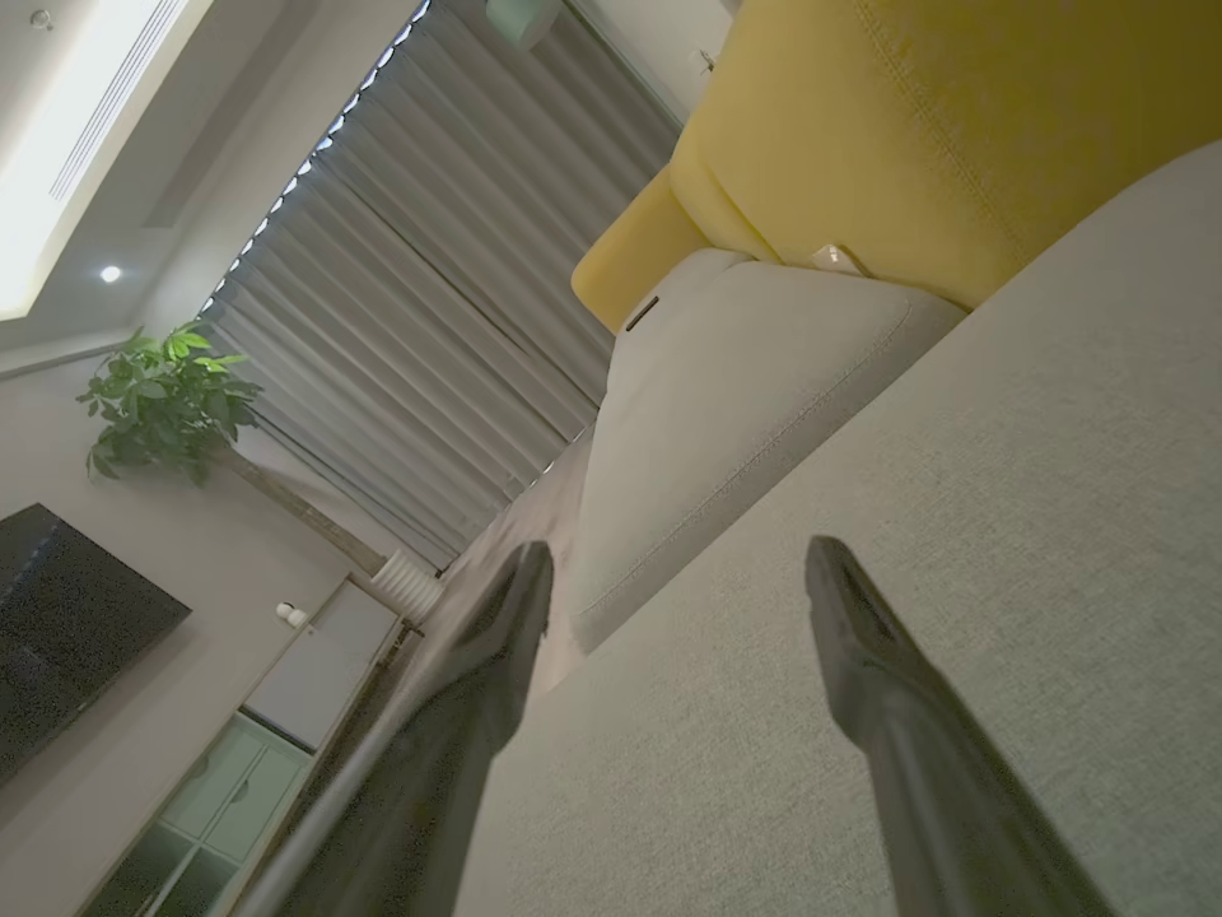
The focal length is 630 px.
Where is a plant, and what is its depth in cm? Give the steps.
Position in the image: (168, 396)
Edge pixels: (106, 476), (212, 357)
Size in the image = sqrt((212 - 106)^2 + (476 - 357)^2) = 159 px
Actual size ≈ 74.7 cm
Depth = focal length * actual size / size in the image = 630 * 74.7 / 159 = 296.0 cm
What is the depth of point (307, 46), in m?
3.043
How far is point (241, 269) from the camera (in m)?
3.527
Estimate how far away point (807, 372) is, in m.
0.666
